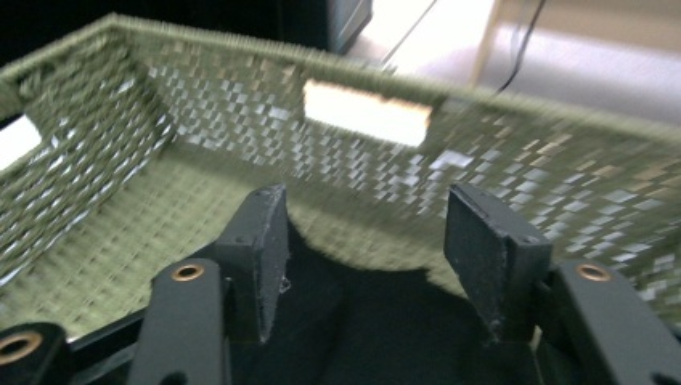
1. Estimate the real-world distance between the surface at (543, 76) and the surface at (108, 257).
177.4 centimeters.
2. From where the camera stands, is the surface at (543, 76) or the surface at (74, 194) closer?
The surface at (74, 194).
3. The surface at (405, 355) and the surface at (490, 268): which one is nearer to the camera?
The surface at (490, 268).
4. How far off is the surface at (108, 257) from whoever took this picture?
24.8 centimeters.
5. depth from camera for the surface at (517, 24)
118.9 centimeters.
